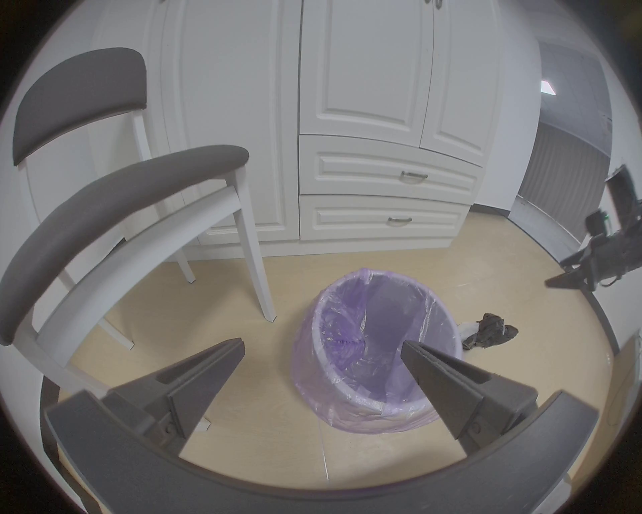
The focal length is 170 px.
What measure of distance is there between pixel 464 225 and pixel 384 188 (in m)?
1.031

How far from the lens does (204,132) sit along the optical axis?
1.193 feet

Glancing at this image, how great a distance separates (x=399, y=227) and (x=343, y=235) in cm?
24.5

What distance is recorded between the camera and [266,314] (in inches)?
17.88

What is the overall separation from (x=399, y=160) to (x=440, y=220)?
14.67 inches

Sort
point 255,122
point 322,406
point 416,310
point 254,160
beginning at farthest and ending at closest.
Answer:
point 254,160 → point 255,122 → point 416,310 → point 322,406

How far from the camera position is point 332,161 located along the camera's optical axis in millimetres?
482

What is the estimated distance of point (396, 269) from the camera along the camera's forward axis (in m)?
0.682

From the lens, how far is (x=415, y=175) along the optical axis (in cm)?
52.7

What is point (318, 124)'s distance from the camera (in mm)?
410

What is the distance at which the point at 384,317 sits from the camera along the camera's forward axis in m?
0.308

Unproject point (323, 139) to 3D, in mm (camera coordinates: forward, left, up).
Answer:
(437, -9, 338)

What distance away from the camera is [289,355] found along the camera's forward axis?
0.408m

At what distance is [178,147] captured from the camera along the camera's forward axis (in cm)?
37.0

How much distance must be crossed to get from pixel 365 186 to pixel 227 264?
60.2cm

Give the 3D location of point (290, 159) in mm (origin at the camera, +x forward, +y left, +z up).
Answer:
(464, 89, 289)

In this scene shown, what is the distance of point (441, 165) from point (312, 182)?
1.587 ft

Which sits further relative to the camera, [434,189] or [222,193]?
[434,189]

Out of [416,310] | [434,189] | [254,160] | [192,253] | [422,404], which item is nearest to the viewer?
[422,404]

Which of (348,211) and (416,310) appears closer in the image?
(416,310)

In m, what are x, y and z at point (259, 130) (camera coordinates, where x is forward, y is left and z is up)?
(0.397, 0.169, 0.351)

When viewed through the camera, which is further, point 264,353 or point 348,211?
point 348,211

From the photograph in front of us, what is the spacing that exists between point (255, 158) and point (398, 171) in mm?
458
